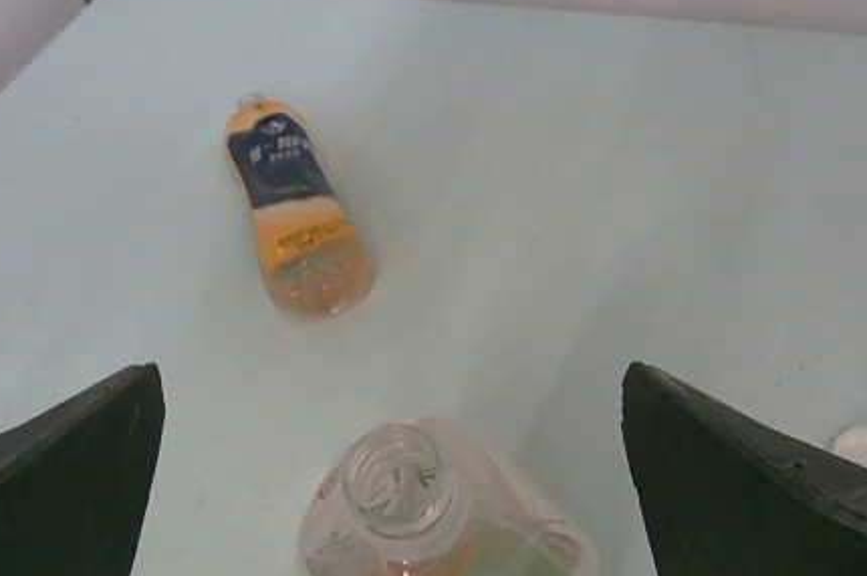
(1) gripper has to go left to reach the bottle at (442, 570)?
Solution: No.
(2) Give the straight-line distance between the dark label and the tool tip.
Solution: 0.411m.
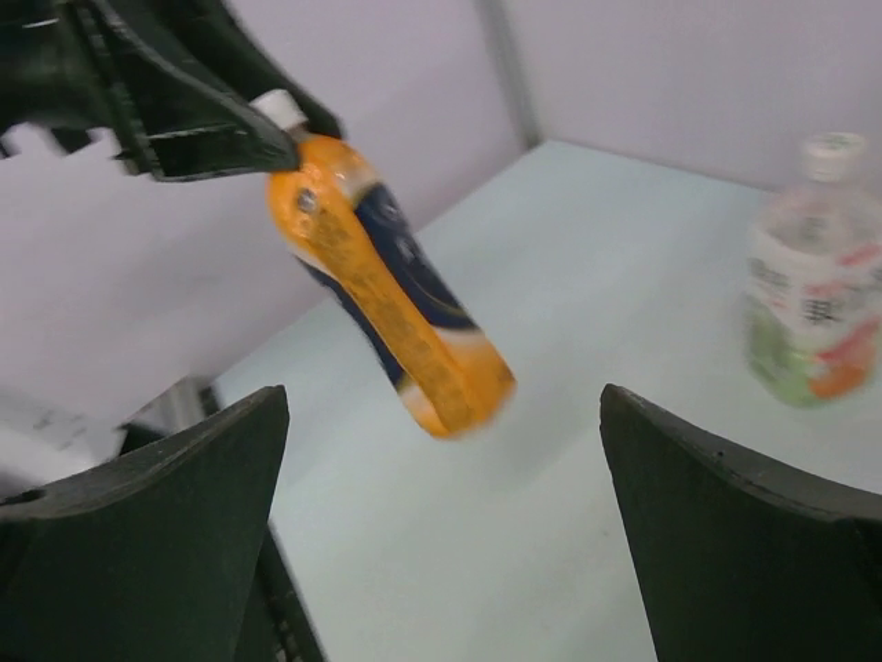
(3) gripper has to go left to reach the bottle at (338, 217)?
Solution: Yes.
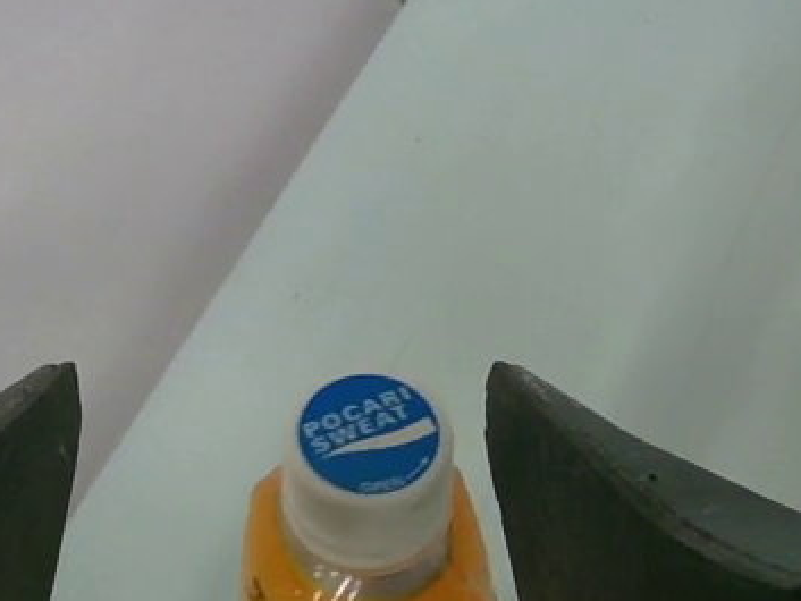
(4) gripper has to go left to reach the dark blue label at (364, 429)?
Solution: No.
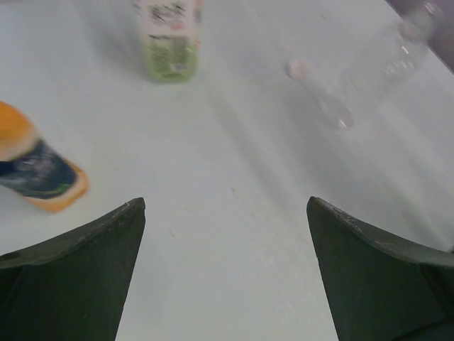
(5) gripper has to go left to reach the orange bottle?
Solution: Yes.
